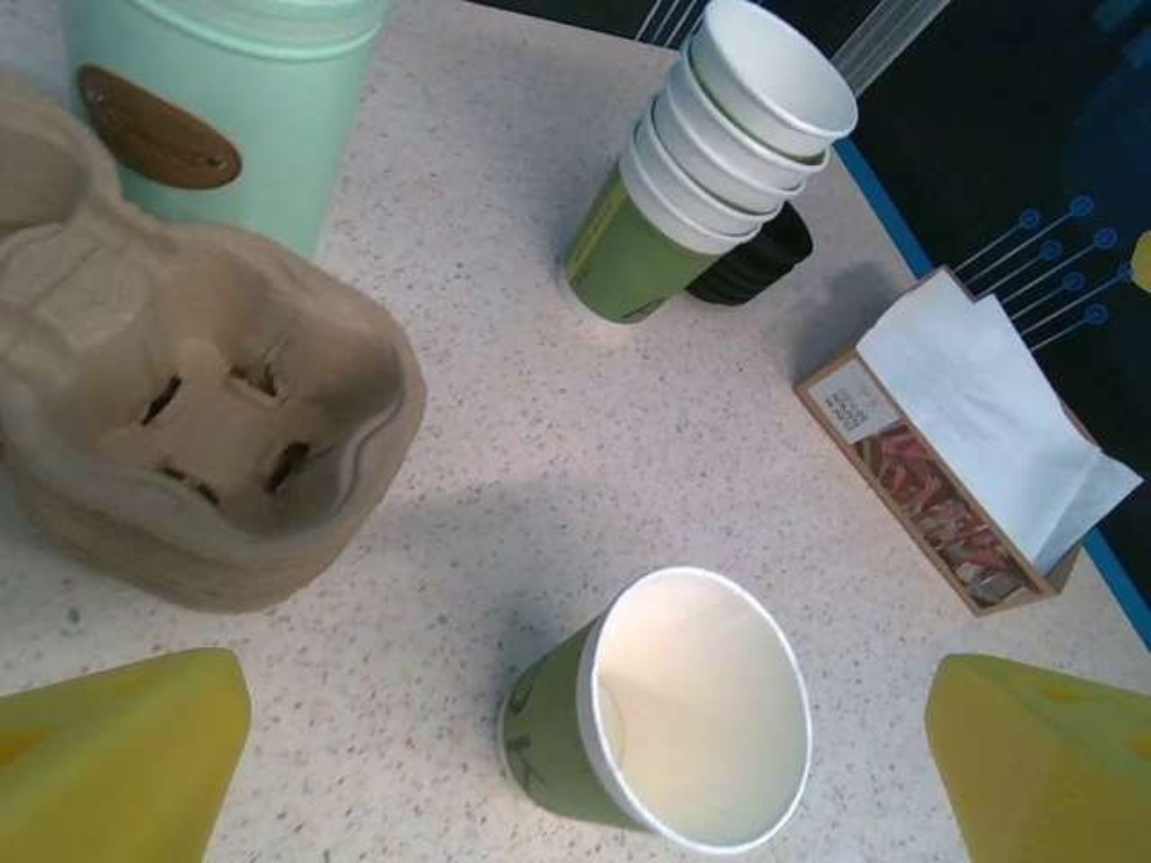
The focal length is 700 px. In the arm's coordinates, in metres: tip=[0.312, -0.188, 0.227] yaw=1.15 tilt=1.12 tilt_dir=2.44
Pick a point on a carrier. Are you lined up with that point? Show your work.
Carrier: at (180, 432)
Where the gripper would land if it went straight down: (296, 804)
Gap right in the image ~ -0.072 m
Gap up in the image ~ 0.106 m
Image right, in the arm's axes = (cos(yaw), sin(yaw)) = (cos(1.15), sin(1.15)) = (0.408, 0.913)
Image up, in the arm's axes = (-sin(yaw), cos(yaw)) = (-0.913, 0.408)
Move = gap right * image right + gap up * image up = -0.072 * (0.408, 0.913) + 0.106 * (-0.913, 0.408) = (-0.126, -0.022) m
Target = tip + move = (0.312, -0.188) + (-0.126, -0.022) = (0.186, -0.210) m
Distance to move = sqrt((-0.126)**2 + (-0.022)**2) = 0.128 m
Lined up (within 0.02 m)? 0.128 >= 0.02, so no
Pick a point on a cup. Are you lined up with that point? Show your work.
Cup: at (666, 729)
Where the gripper would land if it went straight down: (296, 804)
Gap right in the image ~ 0.139 m
Gap up in the image ~ 0.033 m
Image right, in the arm's axes = (cos(yaw), sin(yaw)) = (cos(1.15), sin(1.15)) = (0.408, 0.913)
Image up, in the arm's axes = (-sin(yaw), cos(yaw)) = (-0.913, 0.408)
Move = gap right * image right + gap up * image up = 0.139 * (0.408, 0.913) + 0.033 * (-0.913, 0.408) = (0.027, 0.140) m
Target = tip + move = (0.312, -0.188) + (0.027, 0.140) = (0.339, -0.048) m
Distance to move = sqrt(0.027**2 + 0.140**2) = 0.143 m
Lined up (within 0.02 m)? 0.143 >= 0.02, so no
